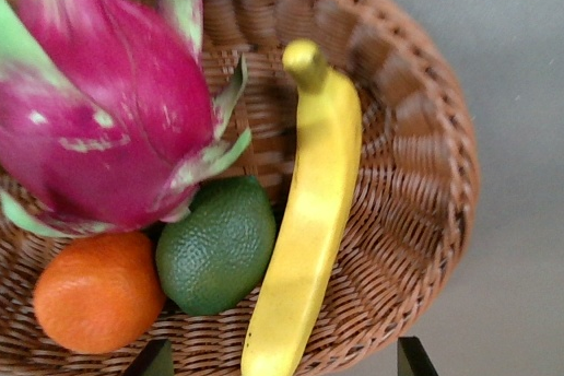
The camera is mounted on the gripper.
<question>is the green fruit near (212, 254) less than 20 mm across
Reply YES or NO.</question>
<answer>NO</answer>
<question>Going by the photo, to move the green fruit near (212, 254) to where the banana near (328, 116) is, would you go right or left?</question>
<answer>Right</answer>
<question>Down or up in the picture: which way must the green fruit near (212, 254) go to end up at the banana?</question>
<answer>Up</answer>
